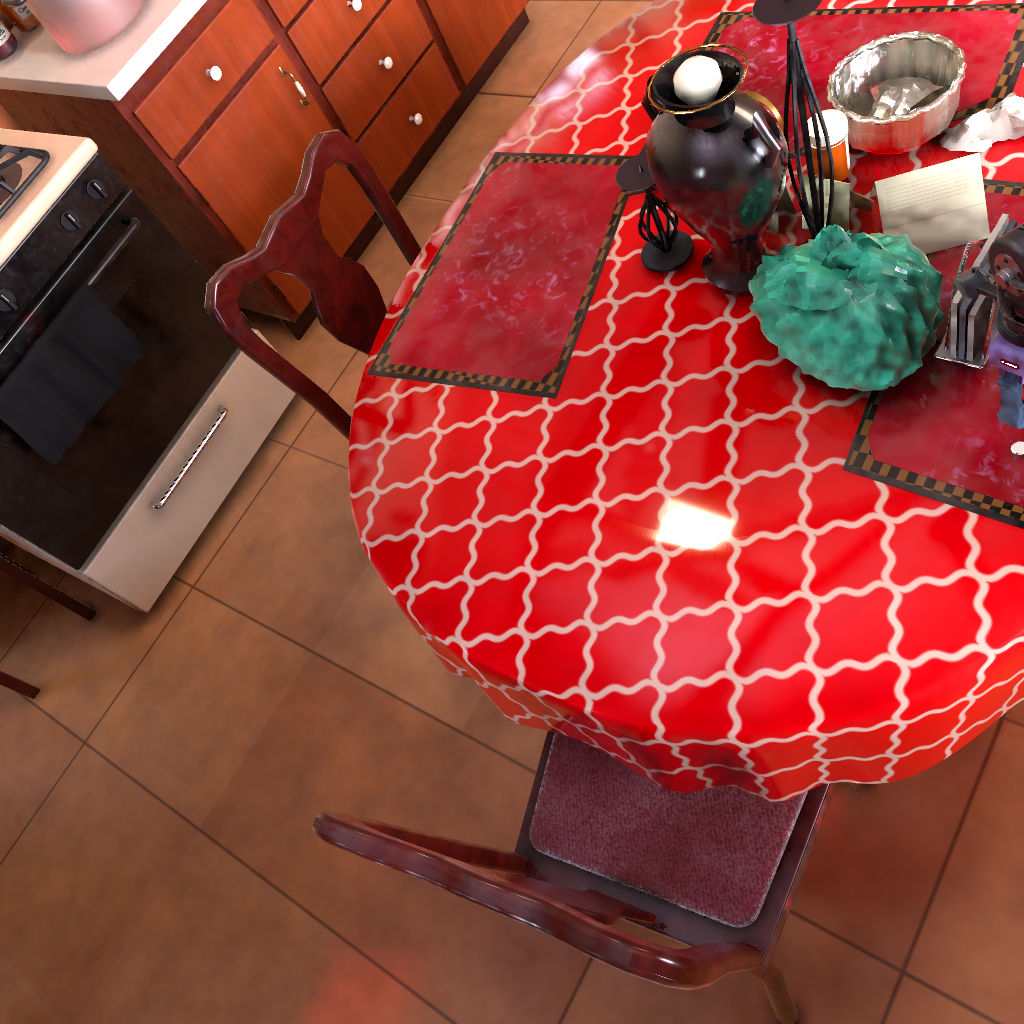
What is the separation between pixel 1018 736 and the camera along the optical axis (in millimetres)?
1624

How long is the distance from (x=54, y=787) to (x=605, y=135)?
197.1 centimetres

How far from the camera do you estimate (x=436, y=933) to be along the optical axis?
181.7 cm

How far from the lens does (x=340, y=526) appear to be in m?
2.419

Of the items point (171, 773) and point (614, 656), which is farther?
point (171, 773)

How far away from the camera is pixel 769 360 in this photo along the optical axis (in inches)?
49.84

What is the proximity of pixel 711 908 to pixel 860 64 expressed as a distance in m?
1.203

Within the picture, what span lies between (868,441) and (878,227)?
352mm

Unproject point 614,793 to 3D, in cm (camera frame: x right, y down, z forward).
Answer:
(14.5, 39.8, 134.7)

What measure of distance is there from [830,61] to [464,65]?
1.719 metres

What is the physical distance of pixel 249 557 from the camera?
2.480 metres

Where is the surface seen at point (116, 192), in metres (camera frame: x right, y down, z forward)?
(-0.862, -0.696, 2.075)

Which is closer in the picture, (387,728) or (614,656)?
(614,656)

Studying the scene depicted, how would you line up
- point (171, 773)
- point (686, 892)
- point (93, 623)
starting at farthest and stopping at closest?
point (93, 623), point (171, 773), point (686, 892)

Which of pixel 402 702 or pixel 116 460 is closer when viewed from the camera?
pixel 402 702

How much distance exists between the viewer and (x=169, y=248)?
7.250ft

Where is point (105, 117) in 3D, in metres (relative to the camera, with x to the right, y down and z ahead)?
(-0.943, -0.915, 2.208)

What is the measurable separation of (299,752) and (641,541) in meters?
1.234

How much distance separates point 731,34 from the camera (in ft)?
5.328

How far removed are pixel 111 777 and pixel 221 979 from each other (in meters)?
0.602

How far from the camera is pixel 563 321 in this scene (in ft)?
4.702

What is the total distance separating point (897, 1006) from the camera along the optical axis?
58.96 inches

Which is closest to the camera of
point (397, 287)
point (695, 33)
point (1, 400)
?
point (695, 33)
